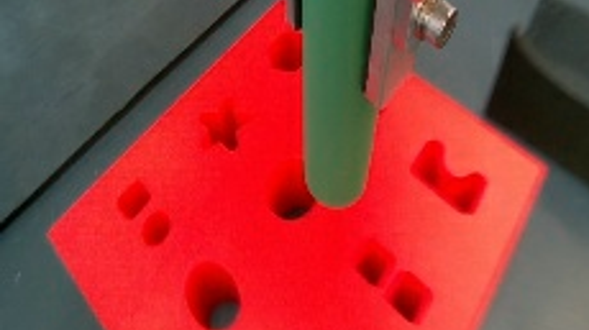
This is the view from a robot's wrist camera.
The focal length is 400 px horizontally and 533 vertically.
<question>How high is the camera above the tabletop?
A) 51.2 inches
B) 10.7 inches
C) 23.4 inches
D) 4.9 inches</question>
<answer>B) 10.7 inches</answer>
